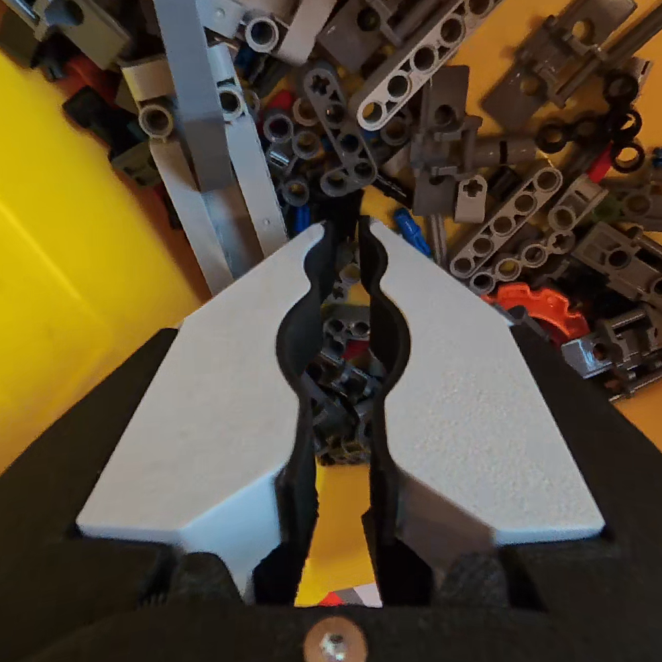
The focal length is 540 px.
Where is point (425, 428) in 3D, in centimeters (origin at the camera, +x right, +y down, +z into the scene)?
(1.4, 1.3, 7.8)

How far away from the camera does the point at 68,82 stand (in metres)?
0.132

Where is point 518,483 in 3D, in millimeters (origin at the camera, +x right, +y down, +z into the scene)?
(24, 19, 71)

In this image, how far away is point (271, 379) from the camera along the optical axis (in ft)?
0.285

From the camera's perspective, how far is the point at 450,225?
0.150 m

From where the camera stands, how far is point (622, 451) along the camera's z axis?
0.074 metres

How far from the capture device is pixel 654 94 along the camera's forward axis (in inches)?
4.92

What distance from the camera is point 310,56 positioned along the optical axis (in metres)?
0.119

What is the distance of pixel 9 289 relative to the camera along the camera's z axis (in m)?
0.109

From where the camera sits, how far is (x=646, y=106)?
0.416 feet

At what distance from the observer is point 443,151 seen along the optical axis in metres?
0.131
